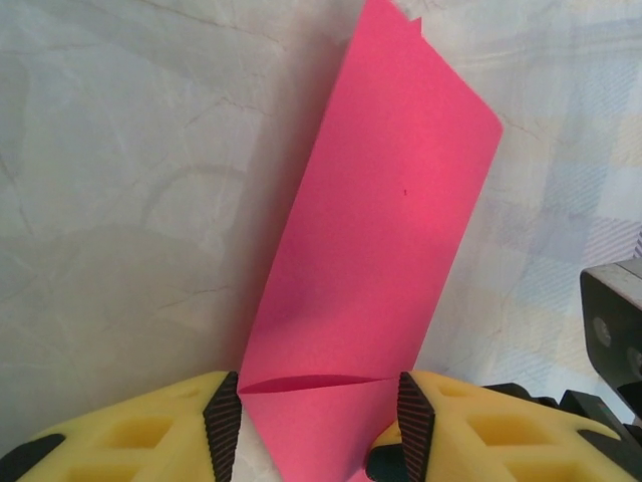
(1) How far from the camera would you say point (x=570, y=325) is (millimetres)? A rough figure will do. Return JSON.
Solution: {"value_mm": 368}
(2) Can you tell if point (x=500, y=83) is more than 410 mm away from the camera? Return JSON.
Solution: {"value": false}
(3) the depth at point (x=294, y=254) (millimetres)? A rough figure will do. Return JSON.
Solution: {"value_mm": 100}
